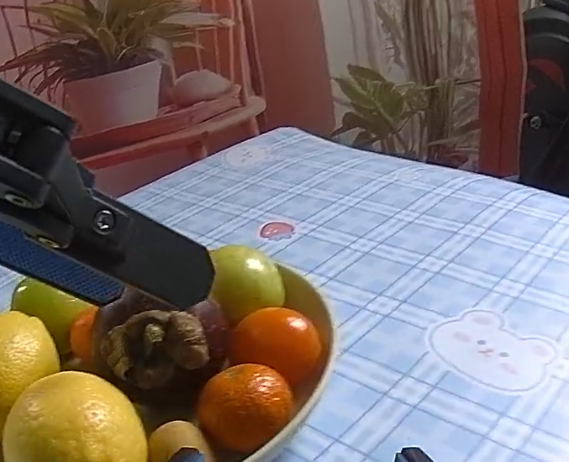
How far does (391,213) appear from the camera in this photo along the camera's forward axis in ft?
1.538

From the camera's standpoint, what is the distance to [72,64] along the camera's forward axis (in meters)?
0.902

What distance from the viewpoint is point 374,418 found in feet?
0.906

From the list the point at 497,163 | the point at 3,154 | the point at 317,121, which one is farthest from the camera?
the point at 497,163

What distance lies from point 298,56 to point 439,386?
2.670 ft

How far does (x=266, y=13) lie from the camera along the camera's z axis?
97.7cm

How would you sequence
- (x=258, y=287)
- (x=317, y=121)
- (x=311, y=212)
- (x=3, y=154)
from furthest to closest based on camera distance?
(x=317, y=121)
(x=311, y=212)
(x=258, y=287)
(x=3, y=154)

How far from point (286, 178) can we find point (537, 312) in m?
0.279

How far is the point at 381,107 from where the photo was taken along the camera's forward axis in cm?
110.1

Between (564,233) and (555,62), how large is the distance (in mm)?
903

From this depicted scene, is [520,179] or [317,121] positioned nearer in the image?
[317,121]

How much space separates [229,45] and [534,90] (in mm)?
660

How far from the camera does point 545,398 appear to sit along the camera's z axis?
273 mm

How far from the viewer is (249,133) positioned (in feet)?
3.400

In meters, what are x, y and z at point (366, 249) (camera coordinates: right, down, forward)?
(0.054, 0.012, 0.425)

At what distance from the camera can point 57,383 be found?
24.1 centimetres

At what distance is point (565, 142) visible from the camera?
1199mm

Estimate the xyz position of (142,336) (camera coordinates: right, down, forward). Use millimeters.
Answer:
(-60, 44, 266)

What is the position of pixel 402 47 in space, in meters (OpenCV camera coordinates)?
(0.201, -0.321, 1.073)

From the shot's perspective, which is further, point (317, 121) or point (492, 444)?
point (317, 121)

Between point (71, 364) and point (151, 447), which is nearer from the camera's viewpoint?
point (151, 447)

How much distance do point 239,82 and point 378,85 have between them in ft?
0.798

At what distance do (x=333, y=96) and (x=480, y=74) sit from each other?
0.971ft
